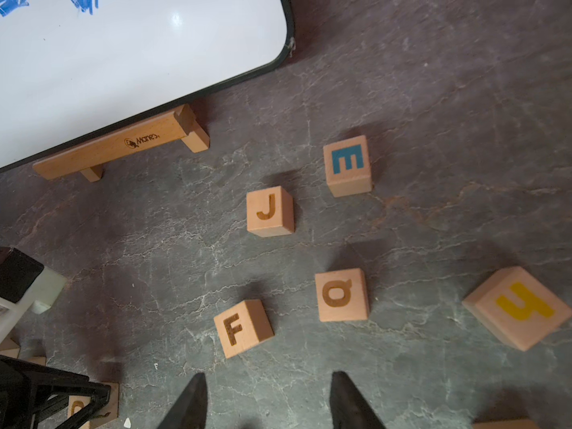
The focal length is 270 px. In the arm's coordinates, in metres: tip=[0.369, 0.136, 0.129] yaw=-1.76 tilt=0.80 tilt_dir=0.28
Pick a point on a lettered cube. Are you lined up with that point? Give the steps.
Lettered cube: pixel (341, 286)
Going straight down, the gripper lands at: (334, 346)
Error right in the picture ~ 0.012 m
Error up in the picture ~ 0.039 m
Picture right, in the arm's axes = (cos(yaw), sin(yaw)) = (cos(-1.76), sin(-1.76)) = (-0.188, -0.982)
Picture up, in the arm's axes = (-sin(yaw), cos(yaw)) = (0.982, -0.188)
Move = error right * picture right + error up * picture up = 0.012 * (-0.188, -0.982) + 0.039 * (0.982, -0.188) = (0.036, -0.019) m
New position = tip + move = (0.369, 0.136) + (0.036, -0.019) = (0.405, 0.117) m
Length of the move = sqrt(0.036**2 + (-0.019)**2) = 0.041 m
Lined up (within 0.02 m)? 0.041 >= 0.02, so no
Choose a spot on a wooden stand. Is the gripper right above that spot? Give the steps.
Wooden stand: pixel (175, 125)
Going straight down, the gripper lands at: (334, 346)
Error right in the picture ~ -0.107 m
Error up in the picture ~ 0.160 m
Picture right, in the arm's axes = (cos(yaw), sin(yaw)) = (cos(-1.76), sin(-1.76)) = (-0.188, -0.982)
Picture up, in the arm's axes = (-sin(yaw), cos(yaw)) = (0.982, -0.188)
Move = error right * picture right + error up * picture up = -0.107 * (-0.188, -0.982) + 0.160 * (0.982, -0.188) = (0.177, 0.075) m
New position = tip + move = (0.369, 0.136) + (0.177, 0.075) = (0.546, 0.211) m
Length of the move = sqrt(0.177**2 + 0.075**2) = 0.192 m
Lined up (within 0.02 m)? 0.192 >= 0.02, so no
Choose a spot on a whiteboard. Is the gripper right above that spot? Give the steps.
Whiteboard: pixel (8, 77)
Going straight down, the gripper lands at: (334, 346)
Error right in the picture ~ -0.240 m
Error up in the picture ~ 0.201 m
Picture right, in the arm's axes = (cos(yaw), sin(yaw)) = (cos(-1.76), sin(-1.76)) = (-0.188, -0.982)
Picture up, in the arm's axes = (-sin(yaw), cos(yaw)) = (0.982, -0.188)
Move = error right * picture right + error up * picture up = -0.240 * (-0.188, -0.982) + 0.201 * (0.982, -0.188) = (0.243, 0.198) m
New position = tip + move = (0.369, 0.136) + (0.243, 0.198) = (0.612, 0.334) m
Length of the move = sqrt(0.243**2 + 0.198**2) = 0.313 m
Lined up (within 0.02 m)? 0.313 >= 0.02, so no
